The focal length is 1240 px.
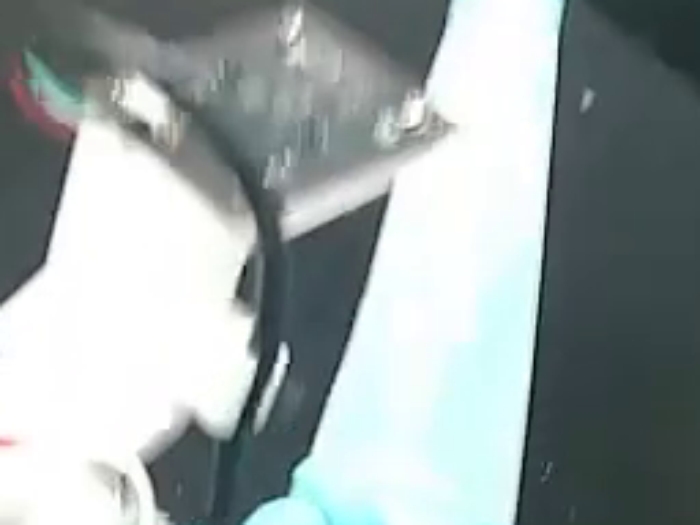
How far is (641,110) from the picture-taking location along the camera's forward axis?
1.463 ft

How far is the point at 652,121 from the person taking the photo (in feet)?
1.456

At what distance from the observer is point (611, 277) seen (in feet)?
1.273

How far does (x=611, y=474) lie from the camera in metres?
0.338

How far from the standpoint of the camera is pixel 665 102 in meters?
0.453

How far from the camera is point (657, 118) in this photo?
444 millimetres

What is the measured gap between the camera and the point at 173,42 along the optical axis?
1.376ft

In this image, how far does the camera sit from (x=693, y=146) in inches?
17.29

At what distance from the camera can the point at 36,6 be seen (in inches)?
16.43

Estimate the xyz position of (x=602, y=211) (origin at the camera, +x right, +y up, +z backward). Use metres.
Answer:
(0.083, 0.016, -0.407)
